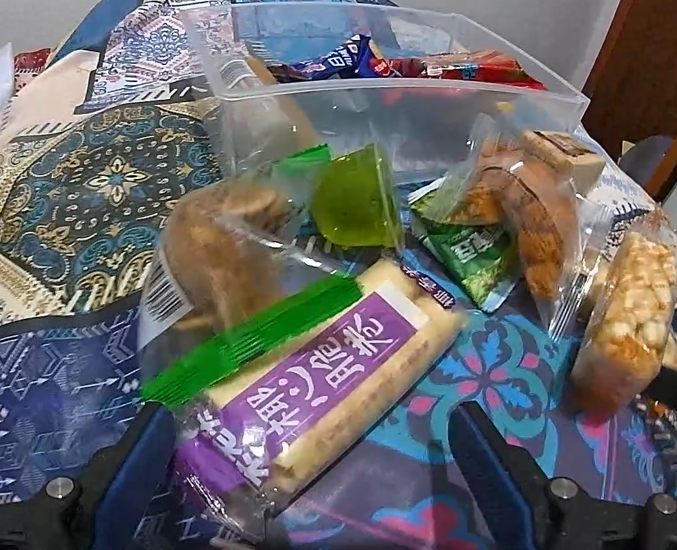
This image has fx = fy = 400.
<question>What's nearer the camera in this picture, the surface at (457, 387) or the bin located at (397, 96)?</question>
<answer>surface at (457, 387)</answer>
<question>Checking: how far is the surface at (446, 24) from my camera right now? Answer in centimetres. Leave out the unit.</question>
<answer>31</answer>
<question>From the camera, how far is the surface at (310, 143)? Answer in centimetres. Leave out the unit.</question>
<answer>18</answer>
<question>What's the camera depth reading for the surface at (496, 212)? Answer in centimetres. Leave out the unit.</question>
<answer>17</answer>
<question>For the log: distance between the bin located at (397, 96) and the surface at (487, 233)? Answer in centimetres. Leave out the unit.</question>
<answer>8</answer>
